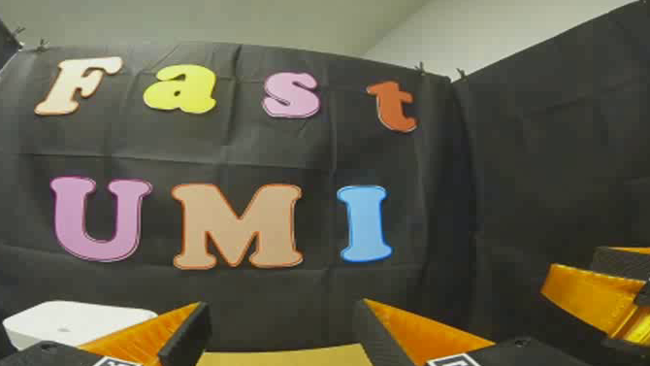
Measured from the camera, the surface at [284, 116] sits behind the surface at [151, 232] by 23.1 cm.
Seen from the camera, the surface at [171, 137] lies at a depth of 78.7 cm.
The camera's distance to the surface at [76, 157] comes out to 66.5 cm.
Looking through the camera, the surface at [324, 216] is about 86.7 cm away.
